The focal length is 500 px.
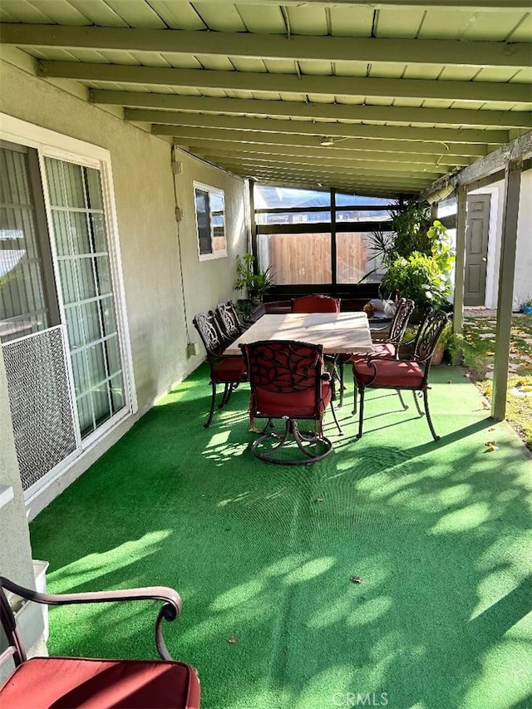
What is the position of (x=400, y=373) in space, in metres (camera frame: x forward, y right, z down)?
(3.79, 1.02, 0.14)

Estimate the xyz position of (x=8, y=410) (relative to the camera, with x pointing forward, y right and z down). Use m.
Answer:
(1.65, -0.85, 0.18)

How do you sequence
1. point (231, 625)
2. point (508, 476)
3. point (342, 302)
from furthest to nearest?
point (342, 302), point (508, 476), point (231, 625)

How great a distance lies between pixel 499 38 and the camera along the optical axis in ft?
7.13

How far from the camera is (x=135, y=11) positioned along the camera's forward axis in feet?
7.34

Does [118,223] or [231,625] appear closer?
[231,625]

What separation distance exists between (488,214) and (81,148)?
328 inches

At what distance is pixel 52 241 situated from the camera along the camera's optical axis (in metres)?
3.11

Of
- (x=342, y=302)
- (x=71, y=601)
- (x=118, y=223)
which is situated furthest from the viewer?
(x=342, y=302)

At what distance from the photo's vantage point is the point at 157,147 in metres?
4.90

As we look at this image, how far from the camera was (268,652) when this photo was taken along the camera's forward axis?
1.90 m

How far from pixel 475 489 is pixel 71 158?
335cm

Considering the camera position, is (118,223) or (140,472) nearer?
(140,472)

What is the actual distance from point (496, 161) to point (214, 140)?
2.52m

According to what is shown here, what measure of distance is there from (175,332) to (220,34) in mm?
3369

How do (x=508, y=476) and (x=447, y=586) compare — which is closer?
(x=447, y=586)

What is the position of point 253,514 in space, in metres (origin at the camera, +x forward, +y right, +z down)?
(2.84, -0.07, 0.91)

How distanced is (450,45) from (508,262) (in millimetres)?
1962

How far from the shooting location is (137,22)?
2.36 m

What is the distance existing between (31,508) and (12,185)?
1.82m

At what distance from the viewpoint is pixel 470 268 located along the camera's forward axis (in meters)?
9.72

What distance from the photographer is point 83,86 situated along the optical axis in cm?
348

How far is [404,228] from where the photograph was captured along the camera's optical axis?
308 inches
